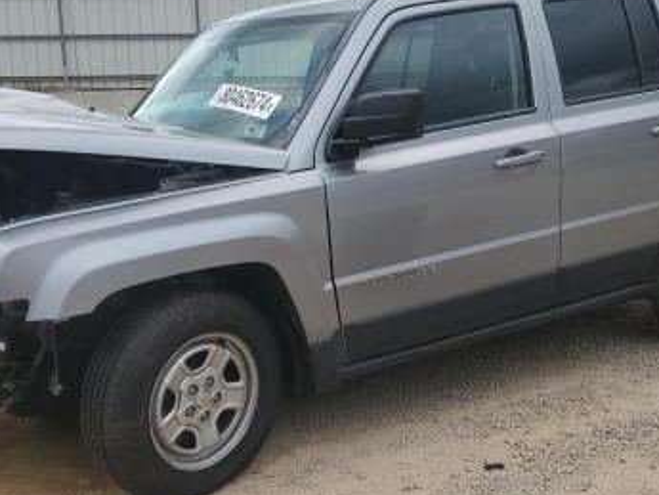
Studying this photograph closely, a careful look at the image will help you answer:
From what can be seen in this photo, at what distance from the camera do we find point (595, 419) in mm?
4528

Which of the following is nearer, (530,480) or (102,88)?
(530,480)

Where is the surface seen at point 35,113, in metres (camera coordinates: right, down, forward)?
(-1.17, -0.53, 3.85)

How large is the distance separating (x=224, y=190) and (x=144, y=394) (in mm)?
834

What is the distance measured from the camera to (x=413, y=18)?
4306 mm

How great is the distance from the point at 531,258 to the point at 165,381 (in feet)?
6.27

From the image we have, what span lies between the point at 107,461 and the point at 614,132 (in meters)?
2.87

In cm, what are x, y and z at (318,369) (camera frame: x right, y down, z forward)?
(-5, 50, 400)

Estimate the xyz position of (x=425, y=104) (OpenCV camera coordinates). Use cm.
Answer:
(40, -60, 415)

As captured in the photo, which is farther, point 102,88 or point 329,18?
point 102,88

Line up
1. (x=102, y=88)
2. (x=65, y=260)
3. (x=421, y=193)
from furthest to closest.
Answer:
(x=102, y=88)
(x=421, y=193)
(x=65, y=260)

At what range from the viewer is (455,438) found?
4347 millimetres

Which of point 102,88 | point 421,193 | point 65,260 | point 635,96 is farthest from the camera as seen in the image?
point 102,88

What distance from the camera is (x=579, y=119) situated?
4724mm

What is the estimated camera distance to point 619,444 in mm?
4262

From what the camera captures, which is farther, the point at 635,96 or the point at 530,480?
the point at 635,96

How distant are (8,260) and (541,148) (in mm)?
2461

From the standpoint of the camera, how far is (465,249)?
4342 millimetres

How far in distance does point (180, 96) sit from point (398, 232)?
4.45ft

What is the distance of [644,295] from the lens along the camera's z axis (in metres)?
5.23

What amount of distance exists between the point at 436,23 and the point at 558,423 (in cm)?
189

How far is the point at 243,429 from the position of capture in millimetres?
3884

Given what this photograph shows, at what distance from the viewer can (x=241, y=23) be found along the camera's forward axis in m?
4.91
